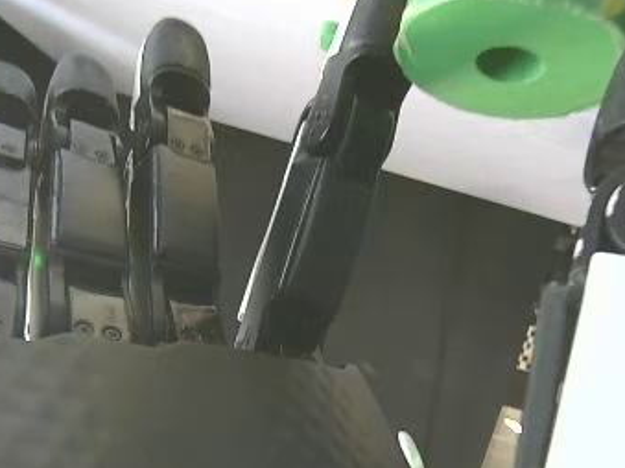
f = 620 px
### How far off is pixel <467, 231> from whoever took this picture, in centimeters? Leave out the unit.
97.3

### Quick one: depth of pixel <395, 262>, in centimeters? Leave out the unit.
92.7

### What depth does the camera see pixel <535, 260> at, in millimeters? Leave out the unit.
1054

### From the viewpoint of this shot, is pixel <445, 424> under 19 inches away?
no

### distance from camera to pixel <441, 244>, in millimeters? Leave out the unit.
958

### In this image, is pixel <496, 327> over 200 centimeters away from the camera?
no

